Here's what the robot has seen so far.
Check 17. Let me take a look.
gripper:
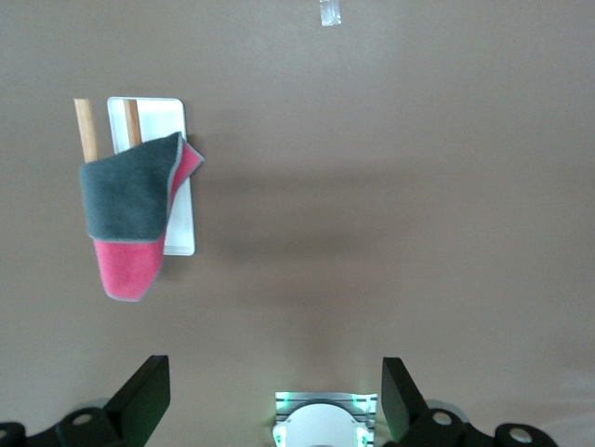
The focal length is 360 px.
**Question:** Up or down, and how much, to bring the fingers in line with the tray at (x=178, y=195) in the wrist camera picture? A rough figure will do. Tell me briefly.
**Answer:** Around 76mm up, I think.

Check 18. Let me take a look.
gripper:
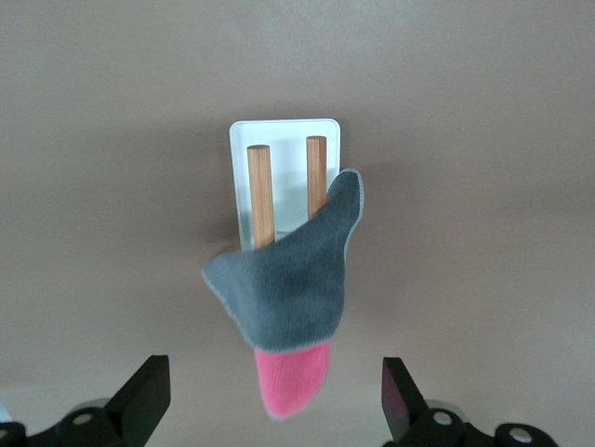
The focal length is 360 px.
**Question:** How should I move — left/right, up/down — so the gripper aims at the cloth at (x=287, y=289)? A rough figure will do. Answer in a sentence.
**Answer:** Slide 1mm right and 8mm up.

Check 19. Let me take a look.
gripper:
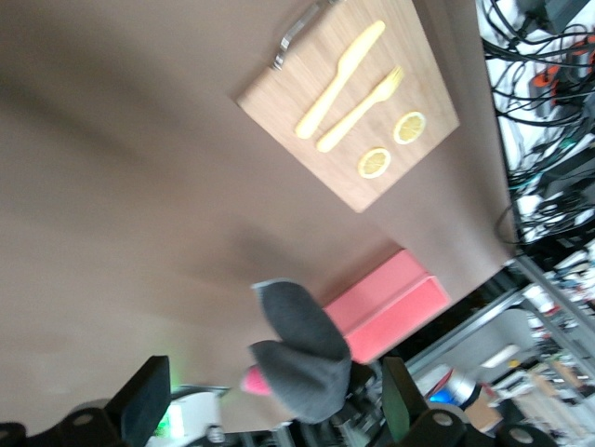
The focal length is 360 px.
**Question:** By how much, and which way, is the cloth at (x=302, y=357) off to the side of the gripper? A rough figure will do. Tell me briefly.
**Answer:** About 13mm right, I think.

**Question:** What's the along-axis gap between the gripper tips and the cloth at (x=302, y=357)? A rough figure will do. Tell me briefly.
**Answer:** 314mm forward.

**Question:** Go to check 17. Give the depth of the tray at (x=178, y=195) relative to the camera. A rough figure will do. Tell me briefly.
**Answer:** Close to 543mm.

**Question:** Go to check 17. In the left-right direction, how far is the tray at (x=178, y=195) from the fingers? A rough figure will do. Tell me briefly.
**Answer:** Just about 174mm left.

